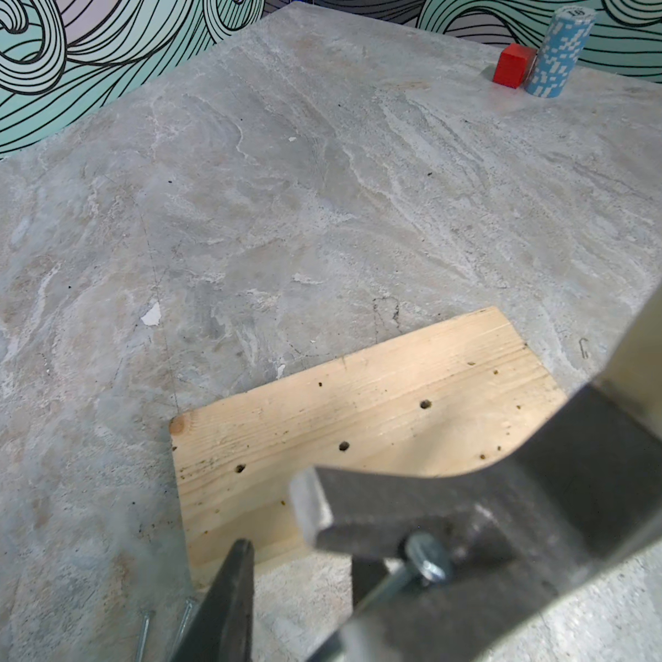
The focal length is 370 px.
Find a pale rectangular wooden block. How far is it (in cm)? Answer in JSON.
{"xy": [431, 403], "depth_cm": 19.6}
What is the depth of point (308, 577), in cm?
19.1
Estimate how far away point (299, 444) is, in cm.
18.8
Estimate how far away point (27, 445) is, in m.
0.238
